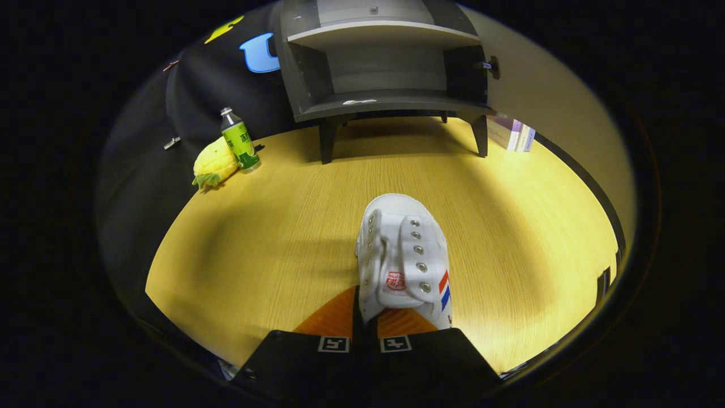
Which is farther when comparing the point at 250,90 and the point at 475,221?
the point at 250,90

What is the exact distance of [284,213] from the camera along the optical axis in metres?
0.256

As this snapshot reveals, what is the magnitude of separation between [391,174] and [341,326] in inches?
10.17

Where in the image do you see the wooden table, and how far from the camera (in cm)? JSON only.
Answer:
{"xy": [272, 226], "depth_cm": 24.1}

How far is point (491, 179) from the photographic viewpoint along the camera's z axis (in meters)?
0.264

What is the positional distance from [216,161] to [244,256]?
0.319m

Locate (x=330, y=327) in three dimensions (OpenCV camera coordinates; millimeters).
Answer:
(-20, 73, 82)

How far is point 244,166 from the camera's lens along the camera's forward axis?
35.8 cm

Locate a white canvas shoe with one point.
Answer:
[403,255]

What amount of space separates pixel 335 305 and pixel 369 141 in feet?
1.206

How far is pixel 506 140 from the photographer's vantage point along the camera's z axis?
31.5 cm

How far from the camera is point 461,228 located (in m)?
0.209

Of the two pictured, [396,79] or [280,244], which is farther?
[396,79]

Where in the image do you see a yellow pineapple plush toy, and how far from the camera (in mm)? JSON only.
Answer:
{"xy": [214, 164], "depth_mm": 327}

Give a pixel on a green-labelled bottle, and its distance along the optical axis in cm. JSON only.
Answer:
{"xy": [240, 141], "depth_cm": 31.6}

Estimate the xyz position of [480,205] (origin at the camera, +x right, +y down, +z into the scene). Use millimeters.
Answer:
(161, -10, 230)

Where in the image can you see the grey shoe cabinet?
[385, 62]

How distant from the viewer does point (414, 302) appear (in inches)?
3.74

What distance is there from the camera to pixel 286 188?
0.300 metres

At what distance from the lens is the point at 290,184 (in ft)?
1.005

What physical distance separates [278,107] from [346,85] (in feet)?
0.982

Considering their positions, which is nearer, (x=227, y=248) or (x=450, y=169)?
(x=227, y=248)
